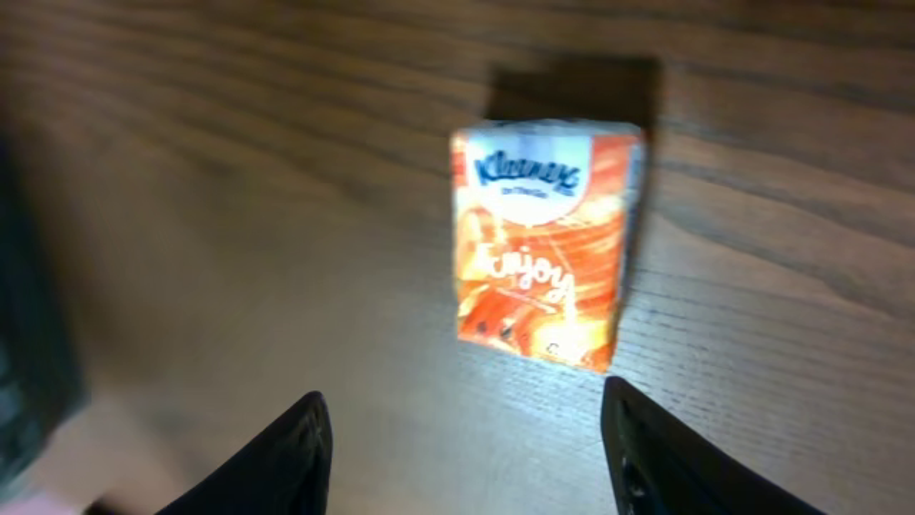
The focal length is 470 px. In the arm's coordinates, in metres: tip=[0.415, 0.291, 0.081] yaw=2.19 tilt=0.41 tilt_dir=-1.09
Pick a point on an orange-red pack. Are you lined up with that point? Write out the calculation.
Orange-red pack: at (548, 172)
Where the gripper would land: (524, 311)
Error right in the image ≈ 0.004 m
Error up in the image ≈ 0.042 m
Image right, in the arm's axes = (cos(yaw), sin(yaw)) = (cos(2.19), sin(2.19)) = (-0.580, 0.814)
Image up, in the arm's axes = (-sin(yaw), cos(yaw)) = (-0.814, -0.580)
Move = error right × image right + error up × image up = 0.004 × (-0.580, 0.814) + 0.042 × (-0.814, -0.580) = (-0.037, -0.021) m
Goal = tip + move = (0.415, 0.291) + (-0.037, -0.021) = (0.378, 0.270) m
Length of the move = √((-0.037)² + (-0.021)²) = 0.043 m
Lined up (within 0.02 m)? 0.043 ≥ 0.02, so no
